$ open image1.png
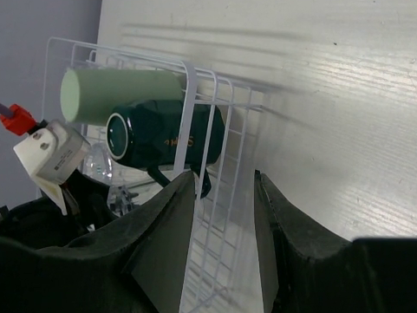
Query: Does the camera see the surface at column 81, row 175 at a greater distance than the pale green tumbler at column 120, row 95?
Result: Nope
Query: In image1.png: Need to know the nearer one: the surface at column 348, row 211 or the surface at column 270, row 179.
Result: The surface at column 348, row 211 is nearer the lens.
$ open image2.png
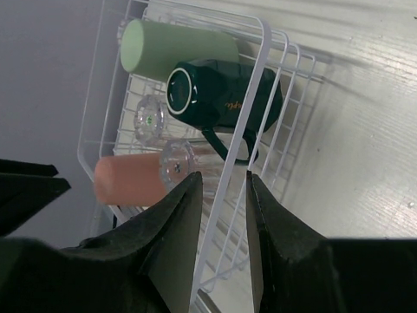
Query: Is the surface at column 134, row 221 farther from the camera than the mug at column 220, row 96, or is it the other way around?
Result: The farther one is the mug at column 220, row 96.
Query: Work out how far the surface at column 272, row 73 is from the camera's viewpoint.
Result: Roughly 0.378 m.
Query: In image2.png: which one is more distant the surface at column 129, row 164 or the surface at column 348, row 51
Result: I'd go with the surface at column 129, row 164.
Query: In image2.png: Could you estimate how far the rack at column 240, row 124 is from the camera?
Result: Somewhere near 0.305 m.
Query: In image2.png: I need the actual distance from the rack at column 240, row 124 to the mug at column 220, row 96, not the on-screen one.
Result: Roughly 0.044 m.
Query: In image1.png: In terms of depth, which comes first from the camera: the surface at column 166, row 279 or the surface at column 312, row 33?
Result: I'd say the surface at column 166, row 279.
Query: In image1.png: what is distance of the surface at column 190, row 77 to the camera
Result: I'd say 0.295 m.
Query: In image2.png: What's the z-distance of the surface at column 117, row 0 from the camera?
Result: It's 0.690 m away.
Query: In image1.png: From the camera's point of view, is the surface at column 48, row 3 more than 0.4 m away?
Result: Yep
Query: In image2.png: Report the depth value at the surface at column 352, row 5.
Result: Maybe 0.331 m.
